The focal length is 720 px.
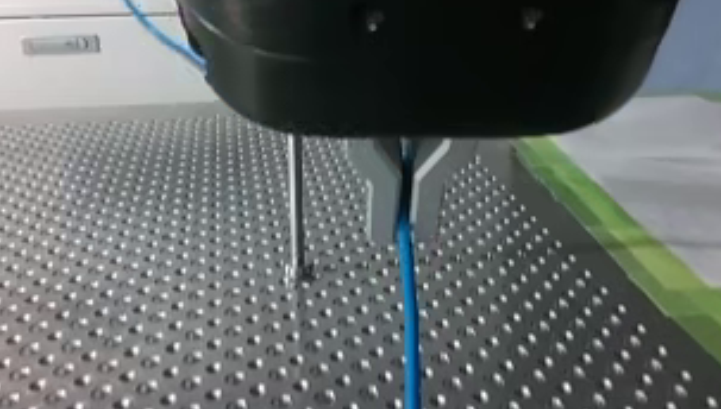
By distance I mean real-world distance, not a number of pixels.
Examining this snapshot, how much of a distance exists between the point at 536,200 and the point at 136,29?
85.1 cm

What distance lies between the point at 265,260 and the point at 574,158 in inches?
12.50

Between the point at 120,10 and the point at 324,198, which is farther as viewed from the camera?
the point at 120,10

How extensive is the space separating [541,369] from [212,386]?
155 mm

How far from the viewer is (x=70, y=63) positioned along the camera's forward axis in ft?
3.843

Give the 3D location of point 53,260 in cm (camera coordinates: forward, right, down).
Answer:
(44.5, -19.0, 3.5)

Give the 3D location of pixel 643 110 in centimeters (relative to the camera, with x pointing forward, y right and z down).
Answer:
(79.0, 30.6, -10.2)

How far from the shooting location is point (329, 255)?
45.4 centimetres

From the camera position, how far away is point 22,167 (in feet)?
1.952

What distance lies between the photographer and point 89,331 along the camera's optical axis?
374 mm

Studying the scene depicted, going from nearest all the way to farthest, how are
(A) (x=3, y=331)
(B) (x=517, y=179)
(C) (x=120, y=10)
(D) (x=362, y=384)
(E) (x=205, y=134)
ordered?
(D) (x=362, y=384) < (A) (x=3, y=331) < (B) (x=517, y=179) < (E) (x=205, y=134) < (C) (x=120, y=10)

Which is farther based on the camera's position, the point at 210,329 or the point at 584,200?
the point at 584,200

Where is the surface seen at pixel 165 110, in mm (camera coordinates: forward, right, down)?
(752, -204, -98)

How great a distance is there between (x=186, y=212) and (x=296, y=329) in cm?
17.4

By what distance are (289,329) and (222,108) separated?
430 millimetres

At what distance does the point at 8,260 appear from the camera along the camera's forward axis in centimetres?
44.4

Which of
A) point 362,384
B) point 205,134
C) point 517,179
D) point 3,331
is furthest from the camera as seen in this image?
point 205,134

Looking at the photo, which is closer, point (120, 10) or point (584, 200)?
point (584, 200)

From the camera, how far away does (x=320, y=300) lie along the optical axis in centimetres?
40.5

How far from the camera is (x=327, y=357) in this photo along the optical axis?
13.96 inches

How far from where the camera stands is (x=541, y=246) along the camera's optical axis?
1.547 ft

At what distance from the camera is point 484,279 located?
1.408 feet

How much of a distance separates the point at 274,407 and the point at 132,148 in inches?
15.19
